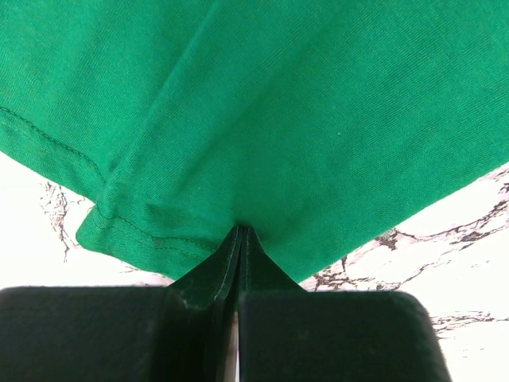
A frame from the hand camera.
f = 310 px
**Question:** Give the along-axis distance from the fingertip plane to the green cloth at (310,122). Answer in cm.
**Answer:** about 0.9 cm

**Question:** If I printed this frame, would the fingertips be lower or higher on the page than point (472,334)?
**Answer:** higher

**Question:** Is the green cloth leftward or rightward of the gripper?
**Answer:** right

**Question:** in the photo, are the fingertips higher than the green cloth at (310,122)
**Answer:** no

